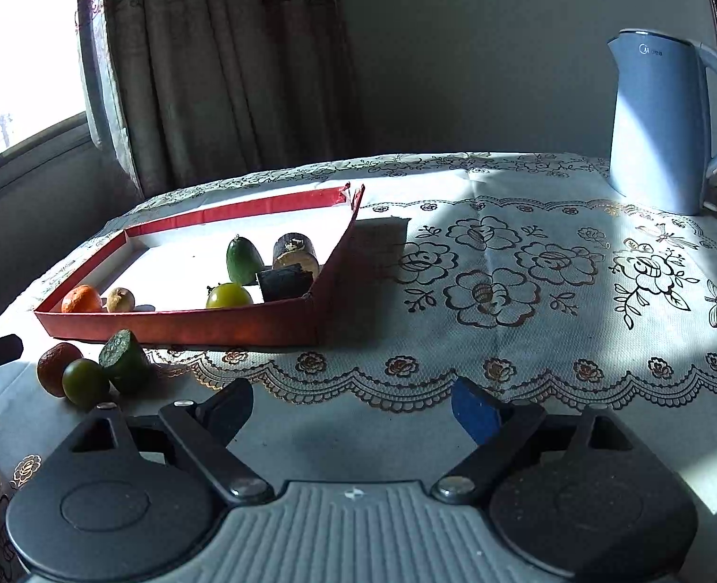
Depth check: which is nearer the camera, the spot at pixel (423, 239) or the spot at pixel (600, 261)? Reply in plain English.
The spot at pixel (600, 261) is nearer the lens.

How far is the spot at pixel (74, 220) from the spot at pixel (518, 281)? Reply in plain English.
Around 1038 mm, point to point.

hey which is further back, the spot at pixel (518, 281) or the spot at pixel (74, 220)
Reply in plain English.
The spot at pixel (74, 220) is more distant.

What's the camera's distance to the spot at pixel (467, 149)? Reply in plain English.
1145 mm or so.

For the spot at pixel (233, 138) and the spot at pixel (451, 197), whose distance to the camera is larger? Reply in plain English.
The spot at pixel (233, 138) is further.

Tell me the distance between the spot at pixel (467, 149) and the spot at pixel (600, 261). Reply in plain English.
About 1040 mm apart.

